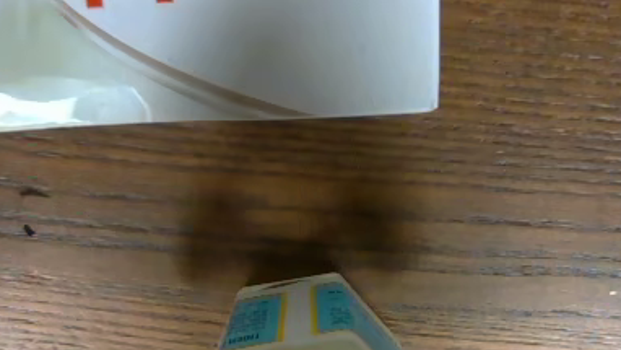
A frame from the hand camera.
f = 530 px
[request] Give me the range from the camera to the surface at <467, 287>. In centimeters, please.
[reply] About 12.1 centimeters from the camera.
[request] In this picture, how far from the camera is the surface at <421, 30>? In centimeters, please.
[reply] The camera is 8.5 centimeters from the surface at <421, 30>.
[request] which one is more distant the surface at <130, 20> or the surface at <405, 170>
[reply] The surface at <405, 170> lies farther out.
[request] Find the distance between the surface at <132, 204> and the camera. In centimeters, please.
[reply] 11.7 centimeters from the camera.
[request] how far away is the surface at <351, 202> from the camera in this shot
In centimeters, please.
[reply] I'd estimate 11.7 centimeters.
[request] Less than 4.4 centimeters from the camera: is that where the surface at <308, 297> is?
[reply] Nope.
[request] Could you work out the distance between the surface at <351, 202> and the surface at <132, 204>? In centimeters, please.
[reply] approx 4.9 centimeters
